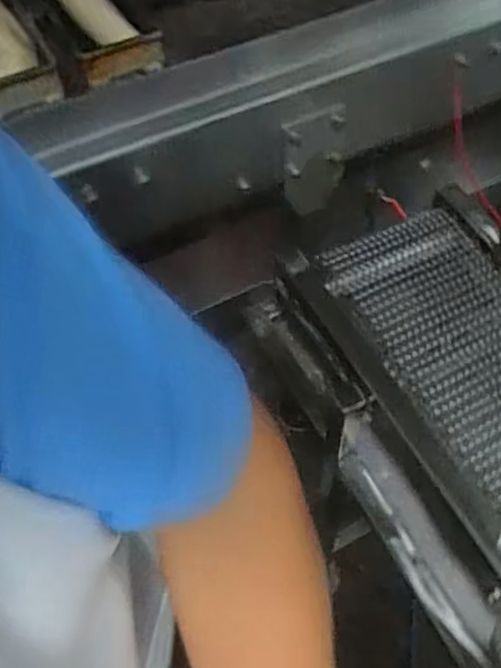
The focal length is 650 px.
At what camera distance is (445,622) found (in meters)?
0.586

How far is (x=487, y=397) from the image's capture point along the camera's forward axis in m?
0.567

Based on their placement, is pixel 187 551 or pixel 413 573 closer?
pixel 187 551

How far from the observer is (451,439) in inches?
21.40

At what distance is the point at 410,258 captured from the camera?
2.168 ft

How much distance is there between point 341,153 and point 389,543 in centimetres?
49.5

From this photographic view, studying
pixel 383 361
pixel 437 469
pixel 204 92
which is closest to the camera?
pixel 437 469

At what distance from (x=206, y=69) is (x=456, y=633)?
65.9 cm

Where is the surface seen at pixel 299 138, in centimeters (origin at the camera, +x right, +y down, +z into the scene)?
(6.4, -23.8, 82.3)

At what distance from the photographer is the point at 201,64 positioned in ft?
2.520

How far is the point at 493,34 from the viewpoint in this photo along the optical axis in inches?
34.93

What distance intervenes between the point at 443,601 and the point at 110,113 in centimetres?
62.9

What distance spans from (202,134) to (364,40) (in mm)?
229

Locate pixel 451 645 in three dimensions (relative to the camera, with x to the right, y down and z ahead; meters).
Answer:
(0.194, 0.301, 0.580)

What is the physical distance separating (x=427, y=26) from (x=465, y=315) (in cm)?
42.4

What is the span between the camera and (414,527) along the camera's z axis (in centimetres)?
68.3

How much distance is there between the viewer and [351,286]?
651 millimetres

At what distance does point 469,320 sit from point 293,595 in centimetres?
39.1

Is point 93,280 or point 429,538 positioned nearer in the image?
point 93,280

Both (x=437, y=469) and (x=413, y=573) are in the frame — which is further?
(x=413, y=573)

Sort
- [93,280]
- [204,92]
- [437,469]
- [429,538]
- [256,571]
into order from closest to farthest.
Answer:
[93,280]
[256,571]
[437,469]
[429,538]
[204,92]

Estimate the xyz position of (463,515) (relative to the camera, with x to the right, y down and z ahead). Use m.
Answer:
(0.177, 0.151, 0.508)

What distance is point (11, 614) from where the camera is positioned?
210mm
